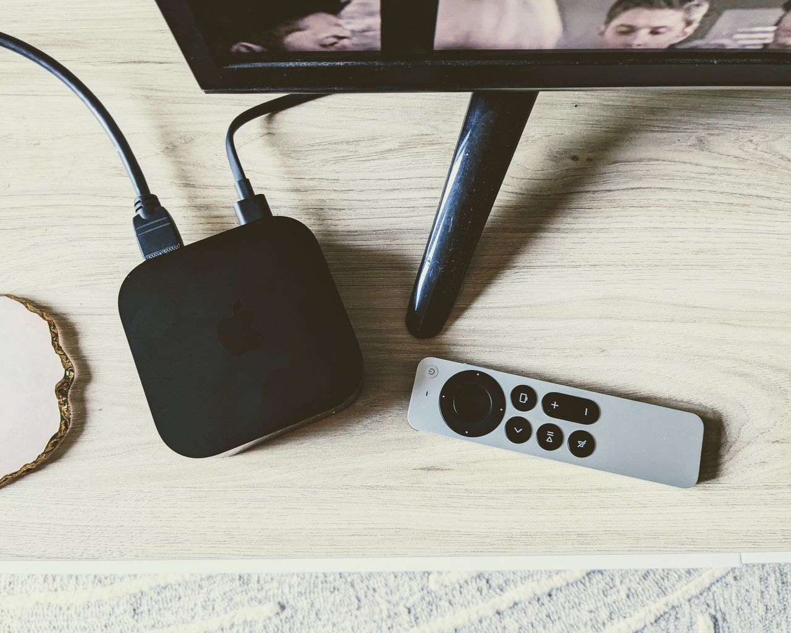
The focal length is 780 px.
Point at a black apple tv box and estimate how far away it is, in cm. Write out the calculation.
Position in the image: (239, 337)
Opposite edges: (144, 387), (336, 290)
Size in the image = √((336 − 144)² + (387 − 290)²) = 215 px
True size ≈ 9.2 cm
Depth = focal length × true size ÷ size in the image = 780 × 9.2 ÷ 215 = 33.4 cm
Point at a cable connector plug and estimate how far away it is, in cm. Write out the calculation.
Position in the image: (154, 228)
Opposite edges: (141, 195), (164, 254)
Size in the image = √((164 − 141)² + (254 − 195)²) = 63 px
True size ≈ 2.8 cm
Depth = focal length × true size ÷ size in the image = 780 × 2.8 ÷ 63 = 34.7 cm
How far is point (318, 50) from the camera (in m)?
0.272
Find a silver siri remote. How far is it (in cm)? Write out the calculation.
Position in the image: (557, 421)
Opposite edges: (412, 390), (699, 452)
Size in the image = √((699 − 412)² + (452 − 390)²) = 294 px
True size ≈ 13.5 cm
Depth = focal length × true size ÷ size in the image = 780 × 13.5 ÷ 294 = 35.8 cm
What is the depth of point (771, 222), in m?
0.366
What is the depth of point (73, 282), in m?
0.370
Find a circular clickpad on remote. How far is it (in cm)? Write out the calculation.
Position in the image: (472, 403)
Opposite edges: (452, 376), (491, 431)
Size in the image = √((491 − 452)² + (431 − 376)²) = 67 px
True size ≈ 3.1 cm
Depth = focal length × true size ÷ size in the image = 780 × 3.1 ÷ 67 = 36.1 cm
